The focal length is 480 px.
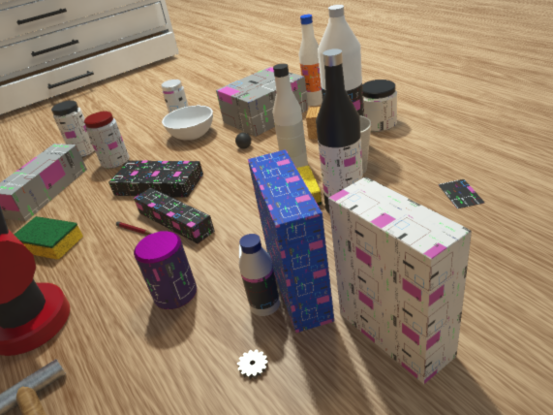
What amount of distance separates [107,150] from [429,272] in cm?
90.9

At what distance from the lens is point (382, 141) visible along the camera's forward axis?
1.116 meters

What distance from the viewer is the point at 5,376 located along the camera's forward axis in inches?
28.14

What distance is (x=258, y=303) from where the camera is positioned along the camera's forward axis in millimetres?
719

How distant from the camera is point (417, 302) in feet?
1.743

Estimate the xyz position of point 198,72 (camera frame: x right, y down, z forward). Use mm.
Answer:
(-277, -478, 1701)

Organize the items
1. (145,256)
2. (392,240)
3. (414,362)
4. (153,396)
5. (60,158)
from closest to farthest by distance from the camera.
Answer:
(392,240) → (414,362) → (153,396) → (145,256) → (60,158)

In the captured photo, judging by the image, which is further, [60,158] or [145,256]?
[60,158]

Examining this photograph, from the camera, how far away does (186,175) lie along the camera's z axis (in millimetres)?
1045

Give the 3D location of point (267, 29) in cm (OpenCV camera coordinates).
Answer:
(-3.6, -74.2, 200.8)

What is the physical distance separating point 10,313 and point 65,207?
399 millimetres

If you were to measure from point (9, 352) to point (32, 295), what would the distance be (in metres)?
0.092

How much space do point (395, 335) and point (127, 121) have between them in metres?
1.103

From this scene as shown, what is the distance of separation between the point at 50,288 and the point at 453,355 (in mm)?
644

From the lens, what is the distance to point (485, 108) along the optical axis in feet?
3.845

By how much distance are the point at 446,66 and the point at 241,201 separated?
818 mm

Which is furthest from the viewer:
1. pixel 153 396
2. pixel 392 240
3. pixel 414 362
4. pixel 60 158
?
pixel 60 158

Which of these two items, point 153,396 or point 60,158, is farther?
point 60,158

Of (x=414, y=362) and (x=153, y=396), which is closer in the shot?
(x=414, y=362)

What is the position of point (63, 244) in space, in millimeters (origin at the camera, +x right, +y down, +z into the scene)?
(-414, 73, 934)

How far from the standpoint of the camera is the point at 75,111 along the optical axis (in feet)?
4.007

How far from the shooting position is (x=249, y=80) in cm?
129.1

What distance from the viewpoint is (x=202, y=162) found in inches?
45.72
